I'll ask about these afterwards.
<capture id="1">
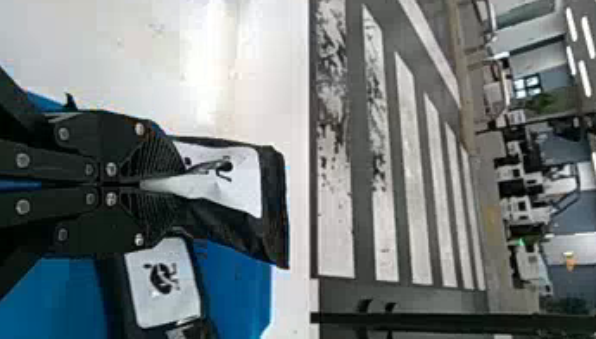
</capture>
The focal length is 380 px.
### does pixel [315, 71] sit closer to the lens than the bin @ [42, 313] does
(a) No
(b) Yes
(a) No

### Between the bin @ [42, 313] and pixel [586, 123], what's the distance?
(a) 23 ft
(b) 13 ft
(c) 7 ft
(a) 23 ft

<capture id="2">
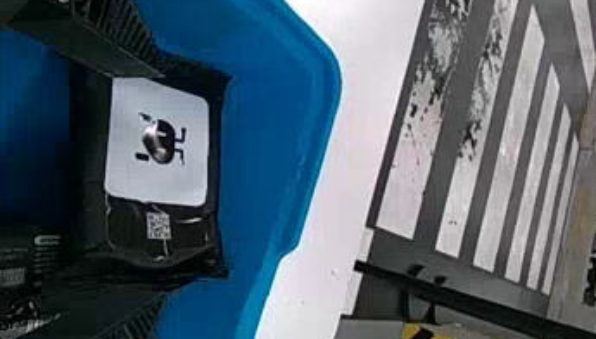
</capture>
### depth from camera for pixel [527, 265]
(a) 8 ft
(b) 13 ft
(b) 13 ft

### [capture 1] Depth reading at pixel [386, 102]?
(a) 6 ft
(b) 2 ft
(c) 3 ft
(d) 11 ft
(d) 11 ft

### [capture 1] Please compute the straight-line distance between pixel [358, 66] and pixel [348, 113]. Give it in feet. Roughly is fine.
2 ft

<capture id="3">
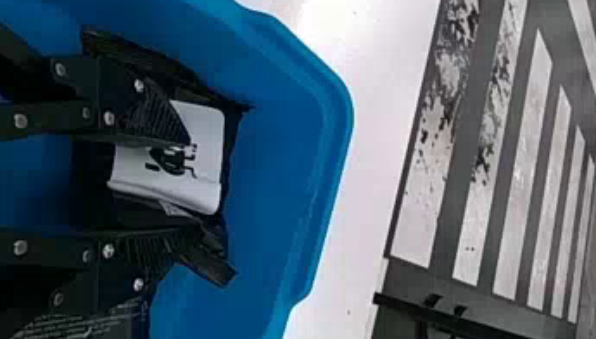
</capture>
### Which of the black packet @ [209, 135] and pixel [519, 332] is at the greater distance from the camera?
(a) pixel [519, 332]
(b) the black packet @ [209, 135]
(a) pixel [519, 332]

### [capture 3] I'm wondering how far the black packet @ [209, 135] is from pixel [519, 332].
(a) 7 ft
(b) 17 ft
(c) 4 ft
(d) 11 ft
(d) 11 ft

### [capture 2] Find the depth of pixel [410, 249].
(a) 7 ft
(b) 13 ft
(a) 7 ft

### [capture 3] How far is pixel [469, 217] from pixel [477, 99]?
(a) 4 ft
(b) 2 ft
(b) 2 ft

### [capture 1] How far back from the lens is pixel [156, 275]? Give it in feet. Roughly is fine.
1 ft

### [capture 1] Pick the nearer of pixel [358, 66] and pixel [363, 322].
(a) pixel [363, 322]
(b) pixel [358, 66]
(a) pixel [363, 322]

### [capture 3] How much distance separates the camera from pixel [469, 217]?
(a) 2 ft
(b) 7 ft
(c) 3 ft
(b) 7 ft

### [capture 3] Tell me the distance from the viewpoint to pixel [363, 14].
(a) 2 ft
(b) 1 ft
(b) 1 ft

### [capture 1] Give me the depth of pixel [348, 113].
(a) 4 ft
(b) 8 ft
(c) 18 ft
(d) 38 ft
(b) 8 ft

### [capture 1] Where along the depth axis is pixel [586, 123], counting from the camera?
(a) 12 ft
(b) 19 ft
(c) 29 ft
(b) 19 ft

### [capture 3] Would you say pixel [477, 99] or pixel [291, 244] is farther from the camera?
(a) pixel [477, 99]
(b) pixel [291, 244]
(a) pixel [477, 99]

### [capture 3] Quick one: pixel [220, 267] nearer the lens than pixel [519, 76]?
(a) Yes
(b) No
(a) Yes

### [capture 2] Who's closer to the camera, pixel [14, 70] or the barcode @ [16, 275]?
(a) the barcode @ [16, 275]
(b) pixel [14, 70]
(a) the barcode @ [16, 275]

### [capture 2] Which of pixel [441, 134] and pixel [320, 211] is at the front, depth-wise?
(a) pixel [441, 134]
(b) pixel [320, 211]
(b) pixel [320, 211]

